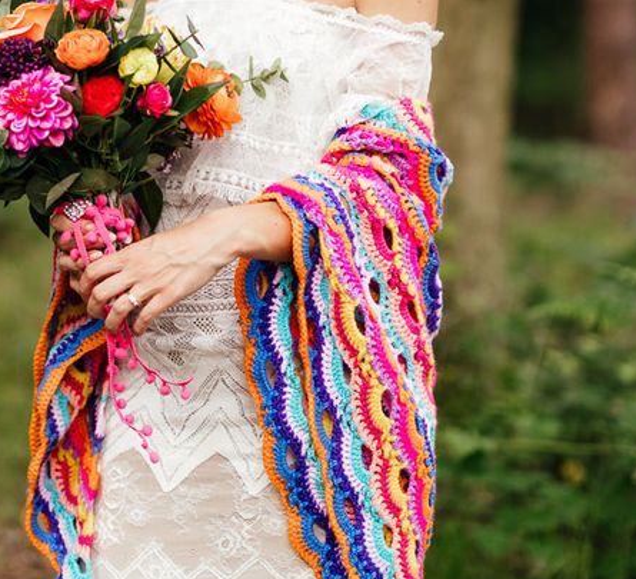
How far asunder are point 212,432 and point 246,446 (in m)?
0.07

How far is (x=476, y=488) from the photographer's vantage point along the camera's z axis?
197 inches

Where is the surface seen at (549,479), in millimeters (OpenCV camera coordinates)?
(778, 638, 4828)

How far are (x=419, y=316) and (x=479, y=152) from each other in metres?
3.66

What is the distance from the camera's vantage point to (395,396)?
2550 mm

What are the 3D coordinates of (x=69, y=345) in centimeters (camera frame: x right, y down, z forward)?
(-47, 10, 265)

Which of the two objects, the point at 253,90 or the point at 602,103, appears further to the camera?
the point at 602,103

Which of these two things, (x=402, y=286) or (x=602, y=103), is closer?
(x=402, y=286)

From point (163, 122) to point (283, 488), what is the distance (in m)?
0.68

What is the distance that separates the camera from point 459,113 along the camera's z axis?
6.12m

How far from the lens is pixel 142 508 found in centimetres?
263

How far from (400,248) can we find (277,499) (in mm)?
508

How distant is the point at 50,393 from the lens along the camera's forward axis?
8.72 feet

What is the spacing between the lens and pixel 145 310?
7.58ft

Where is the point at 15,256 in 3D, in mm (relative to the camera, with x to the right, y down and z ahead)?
(-1769, -191, 8206)

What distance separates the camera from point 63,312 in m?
2.72

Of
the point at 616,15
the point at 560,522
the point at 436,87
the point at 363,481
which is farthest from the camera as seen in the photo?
the point at 616,15

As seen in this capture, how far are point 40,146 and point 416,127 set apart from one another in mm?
675

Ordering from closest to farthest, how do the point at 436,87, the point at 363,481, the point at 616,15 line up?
the point at 363,481, the point at 436,87, the point at 616,15

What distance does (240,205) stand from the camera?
8.20 feet

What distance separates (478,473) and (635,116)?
10003 mm

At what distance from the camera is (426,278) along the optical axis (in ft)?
8.89

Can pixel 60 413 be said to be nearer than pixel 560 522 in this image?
Yes
